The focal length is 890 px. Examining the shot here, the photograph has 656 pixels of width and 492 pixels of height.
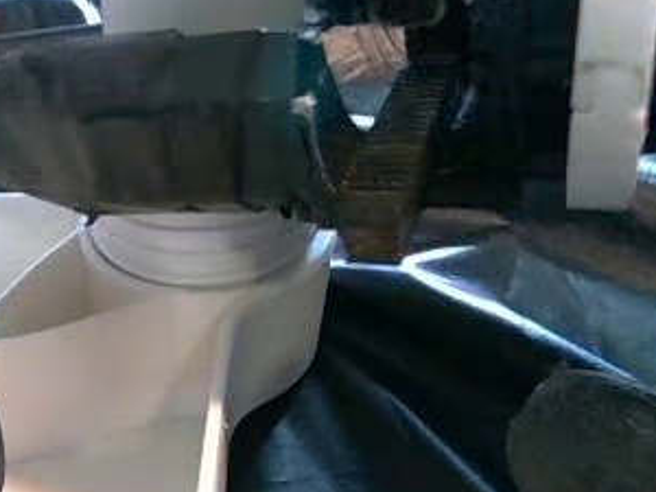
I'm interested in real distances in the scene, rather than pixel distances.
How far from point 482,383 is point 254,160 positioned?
86 millimetres

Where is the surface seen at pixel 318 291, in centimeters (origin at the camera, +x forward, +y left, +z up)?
(18.9, 0.2, -1.0)

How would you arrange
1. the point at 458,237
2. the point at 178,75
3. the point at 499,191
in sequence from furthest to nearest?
the point at 458,237 → the point at 499,191 → the point at 178,75

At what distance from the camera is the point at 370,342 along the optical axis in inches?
8.03

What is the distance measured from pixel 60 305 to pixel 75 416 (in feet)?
0.076

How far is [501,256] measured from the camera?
23.0 cm

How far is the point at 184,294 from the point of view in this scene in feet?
0.564

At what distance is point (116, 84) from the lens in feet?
0.448

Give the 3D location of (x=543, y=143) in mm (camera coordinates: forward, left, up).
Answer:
(147, -33, 16)

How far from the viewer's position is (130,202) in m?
0.149

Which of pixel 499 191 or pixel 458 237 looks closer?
pixel 499 191

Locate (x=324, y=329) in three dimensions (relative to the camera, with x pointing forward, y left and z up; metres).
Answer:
(0.207, 0.001, -0.020)

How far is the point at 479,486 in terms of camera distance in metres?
0.175

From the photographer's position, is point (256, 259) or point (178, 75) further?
point (256, 259)

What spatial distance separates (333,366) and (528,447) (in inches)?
3.98

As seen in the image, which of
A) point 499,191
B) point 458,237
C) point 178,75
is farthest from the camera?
point 458,237

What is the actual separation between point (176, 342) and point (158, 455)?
23mm

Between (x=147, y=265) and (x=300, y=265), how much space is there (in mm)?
31

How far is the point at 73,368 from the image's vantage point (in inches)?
6.50

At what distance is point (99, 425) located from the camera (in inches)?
6.76

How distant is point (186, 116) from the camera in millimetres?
133

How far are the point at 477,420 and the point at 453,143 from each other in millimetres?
64

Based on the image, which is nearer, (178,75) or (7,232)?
(178,75)
